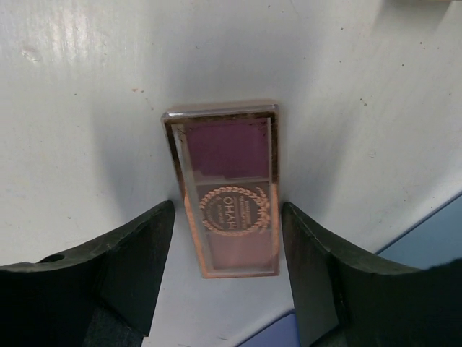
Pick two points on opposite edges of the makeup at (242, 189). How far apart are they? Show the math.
Actual span ~ 4.6 cm
Endpoints: (182, 191), (277, 188)
Span in the image = sqrt((277 - 182)**2 + (191 - 188)**2) = 95 px
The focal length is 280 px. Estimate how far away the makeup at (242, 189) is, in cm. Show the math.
Depth = focal length * actual span / span in the image = 280 * 4.6 / 95 = 13.6 cm
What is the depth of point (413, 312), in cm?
4.4
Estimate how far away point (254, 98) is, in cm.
11.5
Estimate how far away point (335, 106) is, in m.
0.116
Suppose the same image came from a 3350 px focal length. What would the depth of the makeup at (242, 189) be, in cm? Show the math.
Depth = focal length * actual span / span in the image = 3350 * 4.6 / 95 = 162.2 cm
